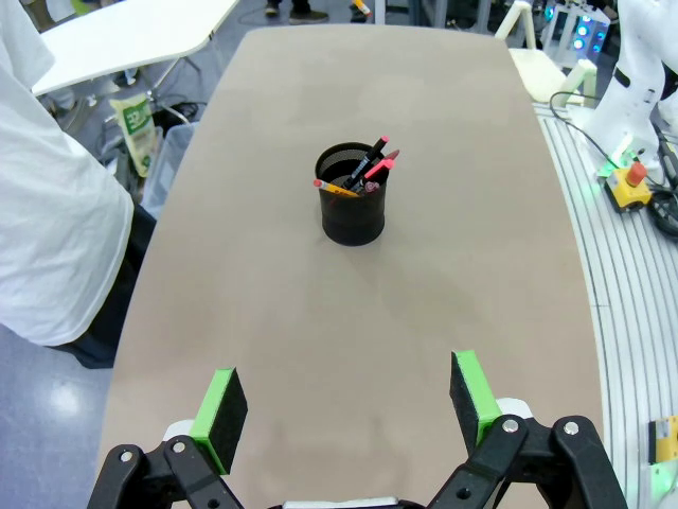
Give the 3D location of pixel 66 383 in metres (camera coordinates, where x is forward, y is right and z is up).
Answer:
(1.336, -1.222, -0.528)

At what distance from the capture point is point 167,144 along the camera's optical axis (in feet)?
5.79

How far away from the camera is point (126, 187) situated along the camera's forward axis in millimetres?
1539

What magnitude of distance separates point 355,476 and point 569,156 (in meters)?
0.76

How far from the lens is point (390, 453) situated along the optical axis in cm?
36.6

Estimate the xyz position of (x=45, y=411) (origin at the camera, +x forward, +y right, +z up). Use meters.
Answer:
(1.268, -1.338, -0.665)

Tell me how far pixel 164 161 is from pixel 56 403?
4.117 ft

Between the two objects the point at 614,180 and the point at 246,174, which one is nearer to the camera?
the point at 246,174

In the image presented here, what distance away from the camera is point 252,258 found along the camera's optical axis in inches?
19.05

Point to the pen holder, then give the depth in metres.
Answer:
(352, 203), 0.412 metres

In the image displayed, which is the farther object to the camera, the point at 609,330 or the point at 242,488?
the point at 609,330

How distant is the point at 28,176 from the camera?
399mm

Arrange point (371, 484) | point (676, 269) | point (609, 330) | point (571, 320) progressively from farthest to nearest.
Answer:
1. point (676, 269)
2. point (609, 330)
3. point (571, 320)
4. point (371, 484)

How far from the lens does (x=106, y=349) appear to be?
2.138 ft

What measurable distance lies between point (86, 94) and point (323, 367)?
10.653 feet

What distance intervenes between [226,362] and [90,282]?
0.32 m

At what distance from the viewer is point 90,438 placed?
122.6 cm

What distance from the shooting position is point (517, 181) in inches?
20.75
